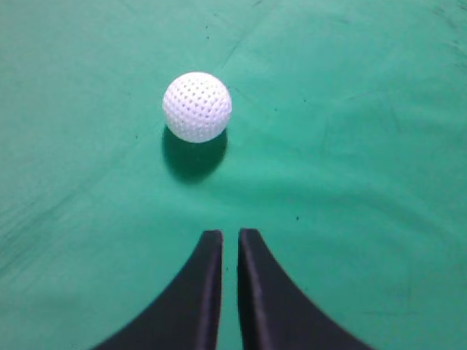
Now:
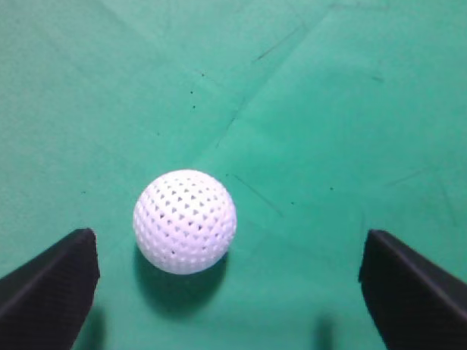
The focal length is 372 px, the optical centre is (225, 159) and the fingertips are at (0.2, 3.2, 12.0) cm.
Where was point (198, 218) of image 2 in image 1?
[204, 99]
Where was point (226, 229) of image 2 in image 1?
[223, 108]
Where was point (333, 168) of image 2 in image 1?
[307, 86]
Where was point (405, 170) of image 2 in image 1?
[360, 90]
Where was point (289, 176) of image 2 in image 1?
[275, 91]
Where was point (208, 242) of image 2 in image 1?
[210, 113]
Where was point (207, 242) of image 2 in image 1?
[209, 113]
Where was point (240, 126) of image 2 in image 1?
[241, 52]
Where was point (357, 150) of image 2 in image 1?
[326, 74]
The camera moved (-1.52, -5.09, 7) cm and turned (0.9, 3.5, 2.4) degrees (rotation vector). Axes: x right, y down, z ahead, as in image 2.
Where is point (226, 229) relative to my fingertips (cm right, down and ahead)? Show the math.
In image 1: (223, 108)
Lens distortion: small
Without the rotation = (223, 108) rotated by (-0.9, -3.5, -2.4) degrees = (198, 114)
Shift in y = 114 - 229 = -115 px
Pixels from centre = 114 - 159 = -45 px
Depth = (focal length * move down - pixels from centre * move ahead) / shift = (372 * (-5.09) - (-45) * 7) / (-115) = (-1893.48 - (-315)) / (-115) = -1578.48 / (-115) = 13.7 cm
Right of the camera = (x - centre x) * depth / focal length = (226 - 225) * 13.7 / 372 = 0.0 cm
Down from the camera = (y - centre y) * depth / focal length = (229 - 159) * 13.7 / 372 = 2.6 cm
Offset = (right, down, depth) - fingertips = (0.0, 2.6, 13.7) - (0.2, 3.2, 12.0) = (-0.2, -0.6, 1.7) cm
Is that point where the fingertips would close? no
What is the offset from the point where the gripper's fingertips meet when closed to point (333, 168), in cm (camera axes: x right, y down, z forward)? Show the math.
In image 1: (307, 86)
Lens distortion: small
Without the rotation = (307, 86) rotated by (-0.9, -3.5, -2.4) degrees = (280, 90)
Shift in y = 90 - 168 = -78 px
Pixels from centre = 90 - 159 = -69 px
Depth = (focal length * move down - pixels from centre * move ahead) / shift = (372 * (-5.09) - (-69) * 7) / (-78) = (-1893.48 - (-483)) / (-78) = -1410.48 / (-78) = 18.1 cm
Right of the camera = (x - centre x) * depth / focal length = (333 - 225) * 18.1 / 372 = 5.3 cm
Down from the camera = (y - centre y) * depth / focal length = (168 - 159) * 18.1 / 372 = 0.4 cm
Offset = (right, down, depth) - fingertips = (5.3, 0.4, 18.1) - (0.2, 3.2, 12.0) = (5.1, -2.8, 6.1) cm
Is that point where the fingertips would close? no
